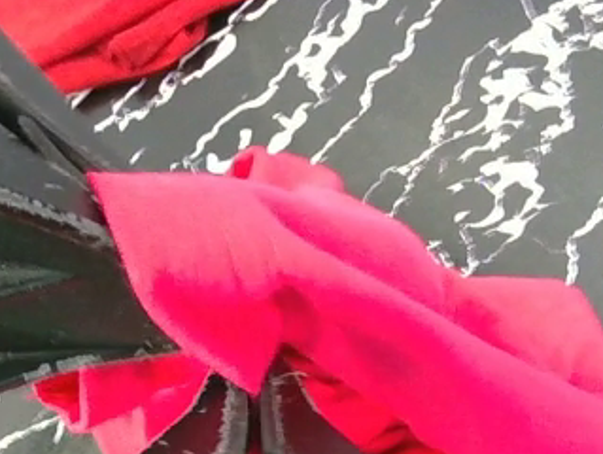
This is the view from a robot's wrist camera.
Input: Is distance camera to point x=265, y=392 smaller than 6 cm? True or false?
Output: false
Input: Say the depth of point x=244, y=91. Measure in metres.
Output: 0.421 m
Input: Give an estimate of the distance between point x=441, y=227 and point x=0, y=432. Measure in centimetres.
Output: 23.6 cm
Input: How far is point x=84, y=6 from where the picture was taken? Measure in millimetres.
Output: 429 mm
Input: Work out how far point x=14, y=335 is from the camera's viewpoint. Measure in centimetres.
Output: 10.7 cm
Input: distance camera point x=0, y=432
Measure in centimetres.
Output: 34.5 cm
